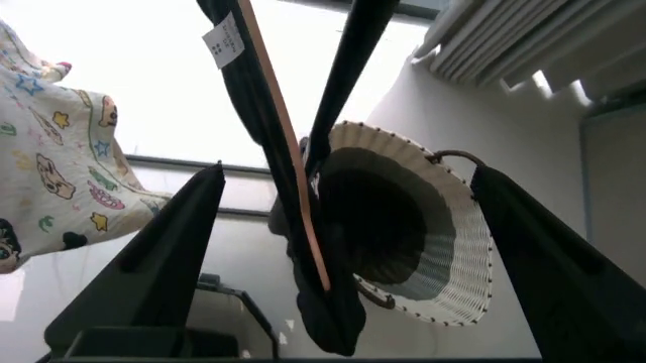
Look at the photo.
the point at (450,207) camera distance	0.84 meters
the point at (516,82) camera distance	1.20 meters
the point at (596,84) camera distance	1.20 meters
the point at (331,18) camera distance	1.21 meters
the point at (533,78) camera distance	1.27 meters
the point at (463,87) camera distance	1.24 meters
